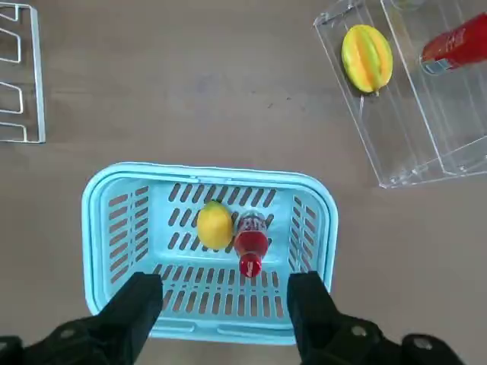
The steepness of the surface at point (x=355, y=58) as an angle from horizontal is 24°.
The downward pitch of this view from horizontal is 81°.
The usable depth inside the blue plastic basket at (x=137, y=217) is 18 centimeters.
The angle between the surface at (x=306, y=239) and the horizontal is 84°.
